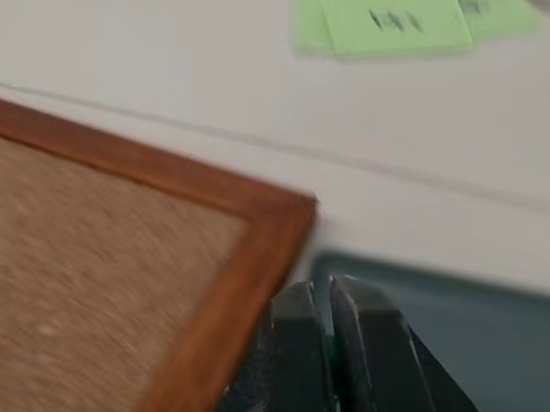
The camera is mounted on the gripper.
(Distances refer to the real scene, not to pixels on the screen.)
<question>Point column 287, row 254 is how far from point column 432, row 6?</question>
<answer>22.4 cm</answer>
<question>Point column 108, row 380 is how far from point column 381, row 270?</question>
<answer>9.6 cm</answer>
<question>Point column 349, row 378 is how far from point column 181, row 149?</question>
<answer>17.4 cm</answer>
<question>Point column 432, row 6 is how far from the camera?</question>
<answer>33.4 cm</answer>
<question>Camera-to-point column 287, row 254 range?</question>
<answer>18.1 cm</answer>
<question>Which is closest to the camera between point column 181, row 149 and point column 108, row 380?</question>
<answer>Point column 108, row 380</answer>
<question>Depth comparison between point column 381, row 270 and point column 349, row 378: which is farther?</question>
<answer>Point column 381, row 270</answer>
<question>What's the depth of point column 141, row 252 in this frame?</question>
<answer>18.1 cm</answer>
